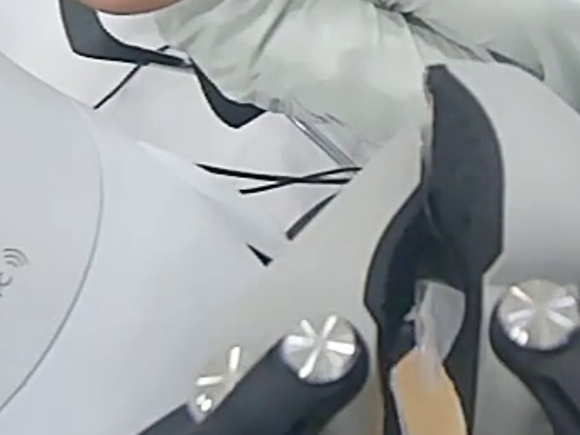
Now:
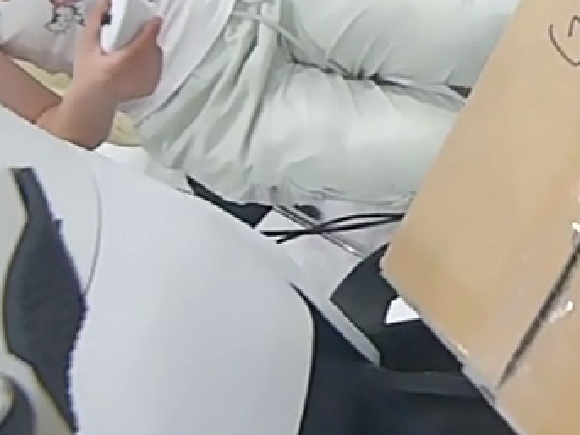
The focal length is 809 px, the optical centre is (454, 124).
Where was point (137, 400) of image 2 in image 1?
[100, 414]
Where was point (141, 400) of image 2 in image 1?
[103, 414]
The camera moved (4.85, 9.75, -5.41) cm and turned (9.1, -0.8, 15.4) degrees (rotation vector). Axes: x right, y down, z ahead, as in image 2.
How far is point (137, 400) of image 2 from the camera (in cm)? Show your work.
Match in image 1: (100, 414)
Lens distortion: small
With the camera's turn undone = (100, 414) rotated by (-9.1, 0.8, -15.4) degrees = (199, 658)
Disparity in y = 658 - 400 = 258 px
Pixels from centre = 658 - 124 = 534 px
Depth = (focal length * move down - pixels from centre * move ahead) / disparity = (809 * 9.75 - 534 * (-5.41)) / 258 = (7887.75 - (-2888.94)) / 258 = 10776.69 / 258 = 41.8 cm
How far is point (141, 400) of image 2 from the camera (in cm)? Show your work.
Match in image 1: (103, 414)
Lens distortion: small
With the camera's turn undone = (103, 414) rotated by (-9.1, 0.8, -15.4) degrees = (202, 657)
Disparity in y = 657 - 400 = 257 px
Pixels from centre = 657 - 124 = 533 px
Depth = (focal length * move down - pixels from centre * move ahead) / disparity = (809 * 9.75 - 533 * (-5.41)) / 257 = (7887.75 - (-2883.53)) / 257 = 10771.28 / 257 = 41.9 cm
